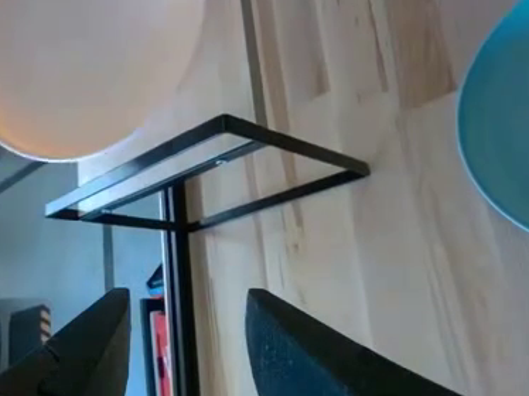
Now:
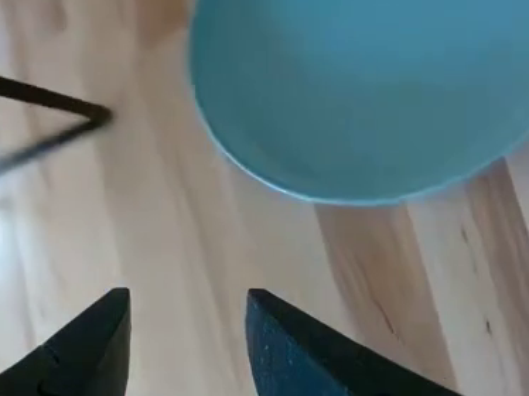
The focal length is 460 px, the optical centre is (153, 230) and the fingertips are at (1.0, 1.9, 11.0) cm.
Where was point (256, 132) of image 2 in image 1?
out of view
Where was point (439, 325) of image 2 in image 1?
out of view
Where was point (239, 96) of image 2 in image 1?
[511, 154]
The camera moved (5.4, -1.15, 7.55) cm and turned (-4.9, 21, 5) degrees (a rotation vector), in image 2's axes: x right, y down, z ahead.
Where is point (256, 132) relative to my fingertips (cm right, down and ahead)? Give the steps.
In image 1: out of view, so can't triangulate
Estimated depth ≈ 26.3 cm
Right of the camera = (x − centre x) × depth ÷ focal length = (256 − 153) × 26.3 ÷ 460 = 5.9 cm
Down from the camera = (y − centre y) × depth ÷ focal length = (132 − 230) × 26.3 ÷ 460 = -5.6 cm
From the fingertips = (right, down, depth) − fingertips = (5.9, -5.6, 26.3) − (1.0, 1.9, 11.0) = (4.9, -7.5, 15.3) cm
Between the fingers? no
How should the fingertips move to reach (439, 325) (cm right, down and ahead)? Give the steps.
In image 1: out of view, so can't triangulate
Estimated depth ≈ 22.6 cm
Right of the camera ≈ 14.2 cm
Down from the camera ≈ 4.8 cm
From the fingertips = (right, down, depth) − fingertips = (14.2, 4.8, 22.6) − (1.0, 1.9, 11.0) = (13.2, 2.9, 11.6) cm
Between the fingers? no
